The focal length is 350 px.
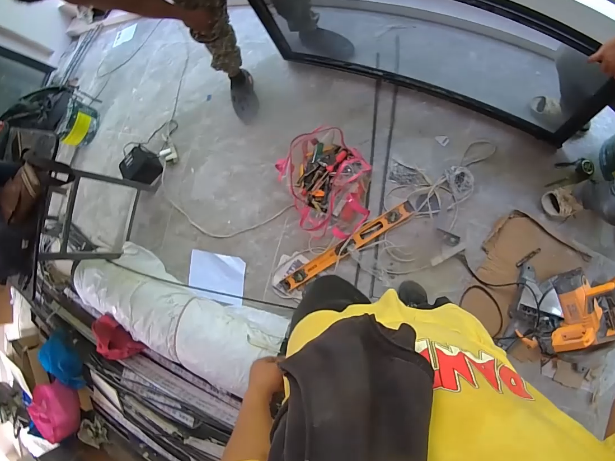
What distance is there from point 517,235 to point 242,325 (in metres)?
1.07

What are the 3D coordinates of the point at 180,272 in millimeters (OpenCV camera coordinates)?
(-599, 183, 1534)

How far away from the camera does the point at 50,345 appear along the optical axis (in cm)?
147.1

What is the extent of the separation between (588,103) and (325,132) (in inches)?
37.66

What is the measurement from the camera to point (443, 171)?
1191mm

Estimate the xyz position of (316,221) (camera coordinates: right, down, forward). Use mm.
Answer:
(34, -33, 1275)

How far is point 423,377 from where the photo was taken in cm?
22.5

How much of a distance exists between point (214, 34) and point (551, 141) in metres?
1.34

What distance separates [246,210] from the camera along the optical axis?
4.736 ft

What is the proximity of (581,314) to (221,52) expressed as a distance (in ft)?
4.97

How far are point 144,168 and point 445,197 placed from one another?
1360 mm

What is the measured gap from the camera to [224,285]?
1.41 metres

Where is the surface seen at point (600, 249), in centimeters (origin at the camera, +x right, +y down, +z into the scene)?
(114.4, 4.3, 98.9)

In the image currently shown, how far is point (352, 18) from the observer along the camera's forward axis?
1335 millimetres

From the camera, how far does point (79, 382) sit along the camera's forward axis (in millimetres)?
1458

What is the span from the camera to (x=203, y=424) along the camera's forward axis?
4.111 feet

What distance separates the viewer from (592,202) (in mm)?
831

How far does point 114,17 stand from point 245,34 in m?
1.16
